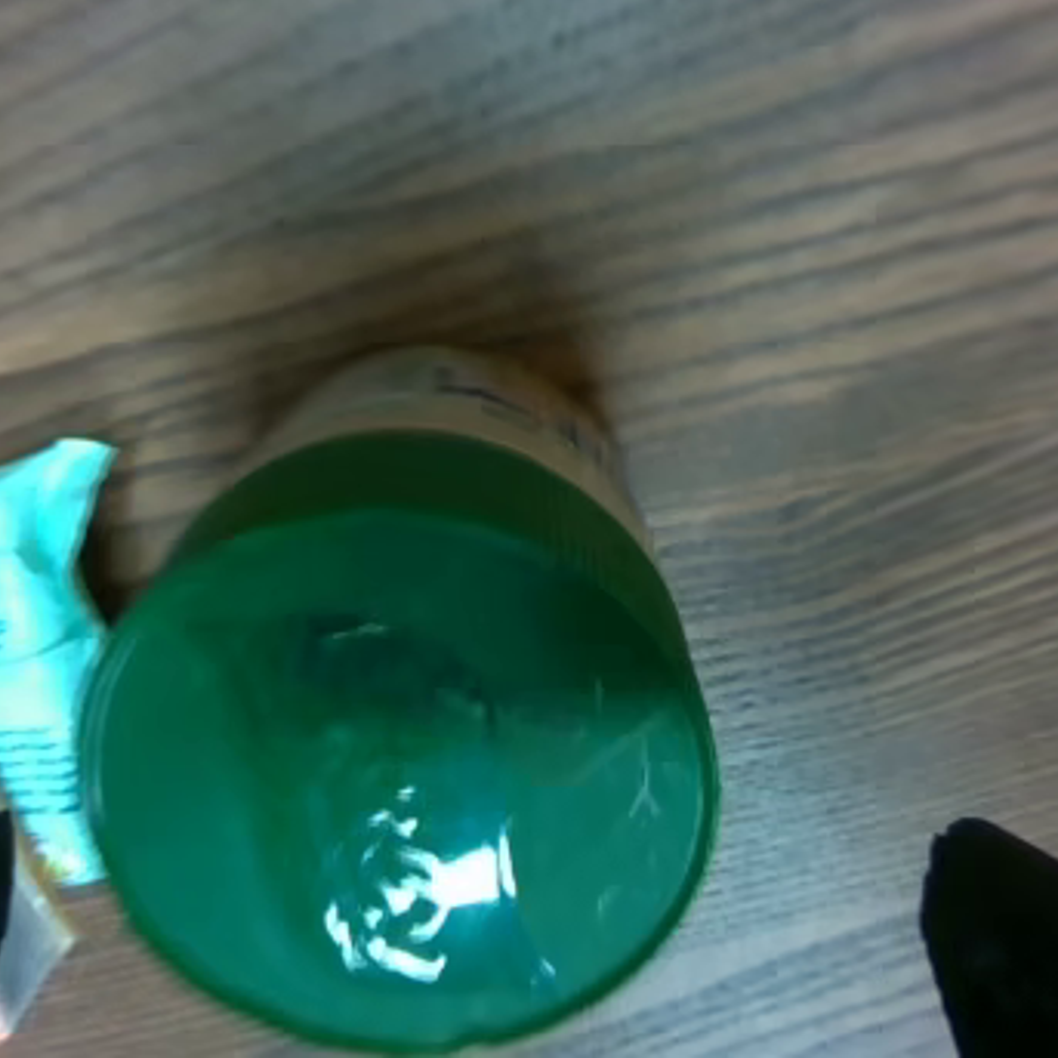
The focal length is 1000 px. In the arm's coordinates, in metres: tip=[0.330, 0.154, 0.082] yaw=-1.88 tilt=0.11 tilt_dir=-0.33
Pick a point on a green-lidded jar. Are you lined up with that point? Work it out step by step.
Green-lidded jar: at (402, 785)
Spot straight below the gripper: (470, 856)
Error right in the image ≈ -0.006 m
Error up in the image ≈ 0.008 m
Image right, in the arm's axes = (cos(yaw), sin(yaw)) = (cos(-1.88), sin(-1.88)) = (-0.304, -0.953)
Image up, in the arm's axes = (-sin(yaw), cos(yaw)) = (0.953, -0.304)
Move = error right * image right + error up * image up = -0.006 * (-0.304, -0.953) + 0.008 * (0.953, -0.304) = (0.009, 0.003) m
Goal = tip + move = (0.330, 0.154) + (0.009, 0.003) = (0.339, 0.157) m
Length of the move = sqrt(0.009^2 + 0.003^2) = 0.009 m
Lined up (within 0.02 m)? 0.009 < 0.02, so yes
